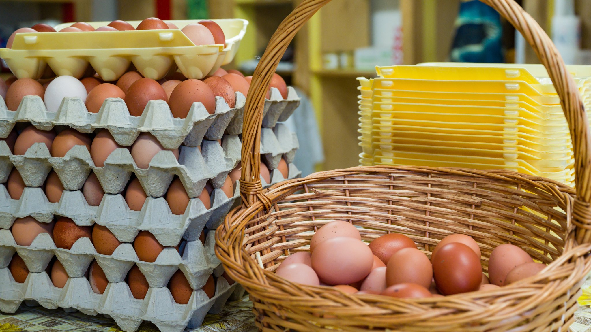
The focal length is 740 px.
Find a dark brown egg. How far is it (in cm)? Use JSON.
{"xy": [457, 269], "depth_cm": 69.2}
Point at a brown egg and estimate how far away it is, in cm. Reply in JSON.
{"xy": [342, 260], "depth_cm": 72.0}
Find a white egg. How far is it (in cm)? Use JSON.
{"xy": [63, 91], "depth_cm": 75.7}
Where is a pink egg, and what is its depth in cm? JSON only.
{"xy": [299, 274], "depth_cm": 70.2}
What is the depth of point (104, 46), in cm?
77.4
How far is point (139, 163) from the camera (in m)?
0.713
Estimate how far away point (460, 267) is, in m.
0.691
